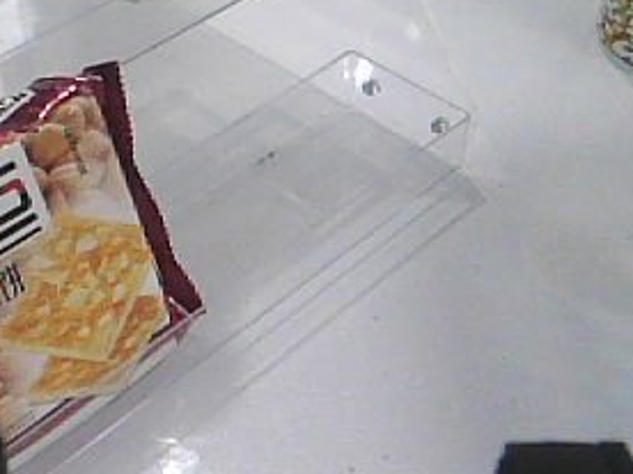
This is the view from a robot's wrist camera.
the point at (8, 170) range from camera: 0.38 m
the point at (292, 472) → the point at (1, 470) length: 0.33 m
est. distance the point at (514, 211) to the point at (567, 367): 0.10 m
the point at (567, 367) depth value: 0.48 m
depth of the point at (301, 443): 0.44 m
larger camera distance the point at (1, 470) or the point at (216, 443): the point at (216, 443)
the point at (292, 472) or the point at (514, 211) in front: the point at (292, 472)
